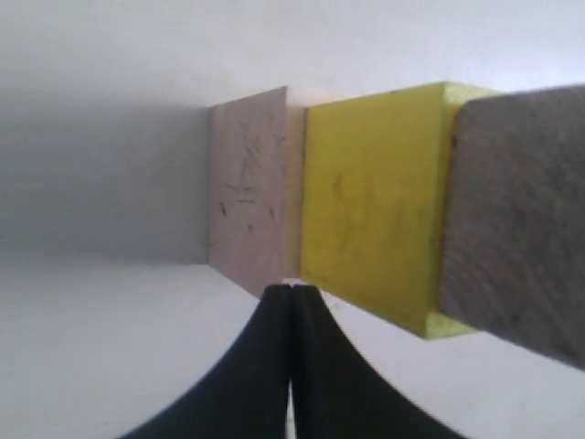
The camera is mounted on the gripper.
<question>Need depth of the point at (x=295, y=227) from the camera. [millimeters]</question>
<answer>Roughly 158 mm</answer>
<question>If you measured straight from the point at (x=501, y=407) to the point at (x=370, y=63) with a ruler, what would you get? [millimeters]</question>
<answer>Roughly 287 mm</answer>
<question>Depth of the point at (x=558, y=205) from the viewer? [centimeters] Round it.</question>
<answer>Roughly 8 cm</answer>
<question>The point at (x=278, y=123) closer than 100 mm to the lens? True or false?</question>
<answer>False</answer>
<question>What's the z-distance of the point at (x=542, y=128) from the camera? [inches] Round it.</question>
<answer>Roughly 3 in</answer>
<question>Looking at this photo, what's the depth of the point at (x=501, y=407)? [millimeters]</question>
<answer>Roughly 359 mm</answer>
